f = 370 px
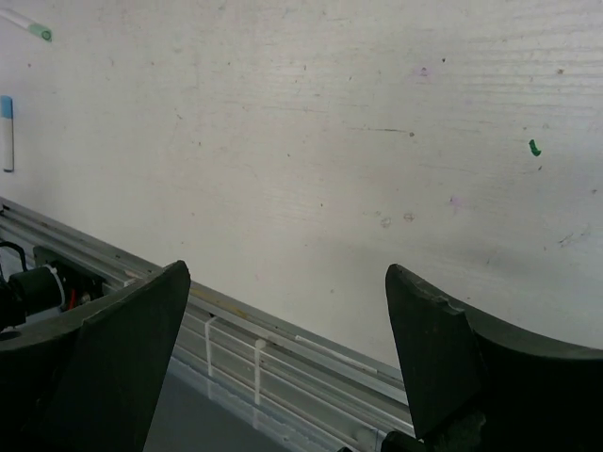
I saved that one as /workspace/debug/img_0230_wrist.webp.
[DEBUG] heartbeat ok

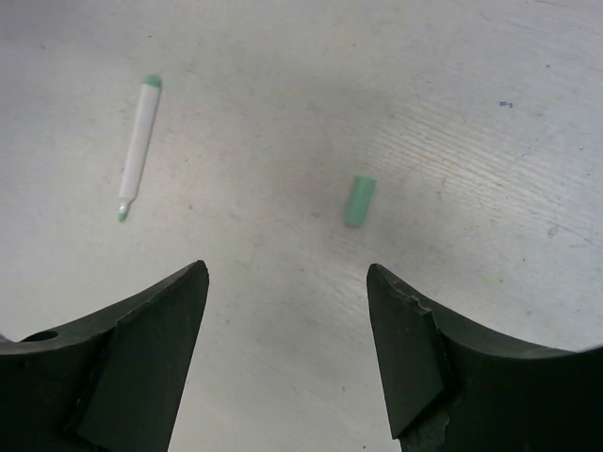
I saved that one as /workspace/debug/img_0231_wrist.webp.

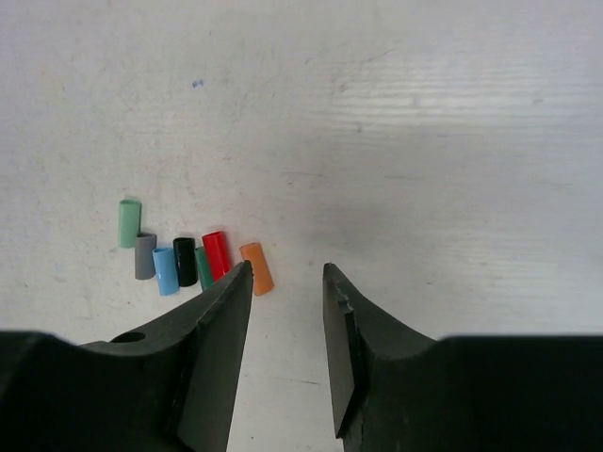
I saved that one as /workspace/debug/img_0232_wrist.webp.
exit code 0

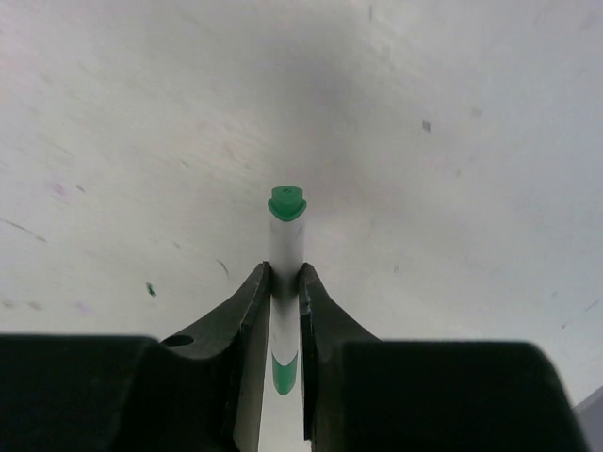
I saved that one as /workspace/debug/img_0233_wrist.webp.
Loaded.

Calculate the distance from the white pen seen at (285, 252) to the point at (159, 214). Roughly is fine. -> roughly 3 in
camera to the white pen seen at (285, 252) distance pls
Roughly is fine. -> roughly 5 in
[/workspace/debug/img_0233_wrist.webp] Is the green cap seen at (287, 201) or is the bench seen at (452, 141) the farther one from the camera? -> the bench
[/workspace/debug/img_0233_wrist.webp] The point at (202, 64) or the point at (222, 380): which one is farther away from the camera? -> the point at (202, 64)
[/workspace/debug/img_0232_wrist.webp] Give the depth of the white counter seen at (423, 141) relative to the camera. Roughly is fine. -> roughly 7 in
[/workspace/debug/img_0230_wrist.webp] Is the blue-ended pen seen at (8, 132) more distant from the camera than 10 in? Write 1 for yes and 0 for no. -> 1
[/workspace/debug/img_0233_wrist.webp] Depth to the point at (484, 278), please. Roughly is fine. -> roughly 8 in
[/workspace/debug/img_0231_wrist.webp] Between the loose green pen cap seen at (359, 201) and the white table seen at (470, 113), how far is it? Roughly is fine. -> roughly 3 in
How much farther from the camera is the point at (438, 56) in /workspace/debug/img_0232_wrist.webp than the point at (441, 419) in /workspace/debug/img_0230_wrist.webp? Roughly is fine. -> 3 in
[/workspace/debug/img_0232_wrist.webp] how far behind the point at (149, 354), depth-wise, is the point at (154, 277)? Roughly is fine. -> roughly 8 in
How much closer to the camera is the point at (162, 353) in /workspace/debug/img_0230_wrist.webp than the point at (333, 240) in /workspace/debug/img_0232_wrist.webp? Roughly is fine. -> 3 in
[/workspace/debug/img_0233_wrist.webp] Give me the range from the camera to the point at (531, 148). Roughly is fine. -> roughly 6 in
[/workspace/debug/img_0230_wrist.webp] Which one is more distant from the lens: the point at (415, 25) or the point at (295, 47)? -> the point at (295, 47)
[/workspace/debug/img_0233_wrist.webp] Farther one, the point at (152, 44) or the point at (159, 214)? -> the point at (159, 214)
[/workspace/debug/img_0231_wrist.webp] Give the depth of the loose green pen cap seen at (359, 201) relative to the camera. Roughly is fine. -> roughly 9 in
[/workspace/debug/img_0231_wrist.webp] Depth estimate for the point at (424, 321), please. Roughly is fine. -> roughly 4 in
